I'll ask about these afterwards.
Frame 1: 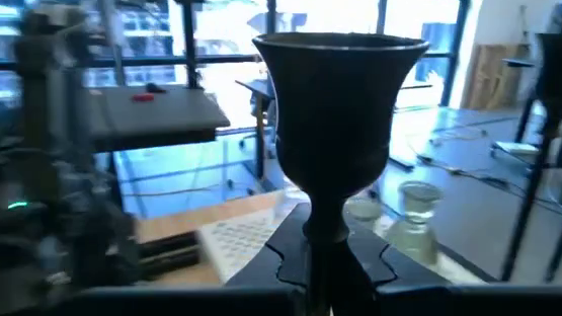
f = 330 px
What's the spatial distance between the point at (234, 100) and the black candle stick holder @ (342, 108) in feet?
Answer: 12.1
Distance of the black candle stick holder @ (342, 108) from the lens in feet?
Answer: 0.2
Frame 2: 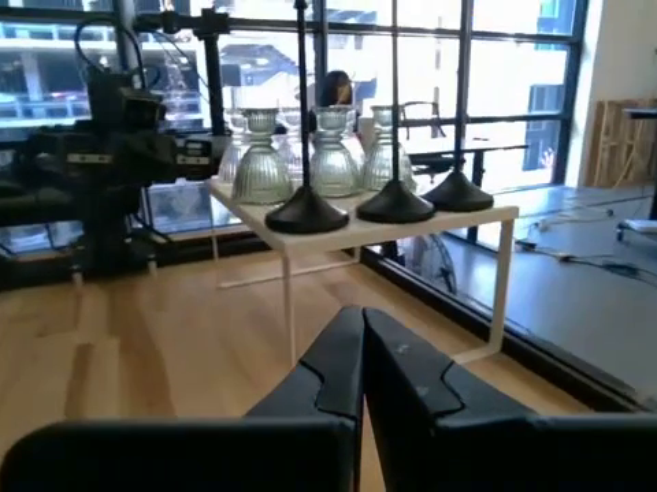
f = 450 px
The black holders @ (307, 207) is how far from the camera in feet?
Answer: 1.1
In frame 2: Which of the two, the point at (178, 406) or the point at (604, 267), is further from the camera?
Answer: point at (604, 267)
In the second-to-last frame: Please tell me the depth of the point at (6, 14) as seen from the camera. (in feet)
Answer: 8.5
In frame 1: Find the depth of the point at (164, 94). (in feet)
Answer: 3.8
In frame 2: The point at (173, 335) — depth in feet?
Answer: 1.7
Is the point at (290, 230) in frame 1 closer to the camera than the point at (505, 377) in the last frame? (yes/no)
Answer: yes
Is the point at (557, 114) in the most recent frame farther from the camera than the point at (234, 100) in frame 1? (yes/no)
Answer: yes
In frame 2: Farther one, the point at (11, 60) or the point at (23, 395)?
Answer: point at (11, 60)
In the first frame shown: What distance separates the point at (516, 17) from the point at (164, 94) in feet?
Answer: 17.3
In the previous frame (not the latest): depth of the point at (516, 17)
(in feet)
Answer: 14.7
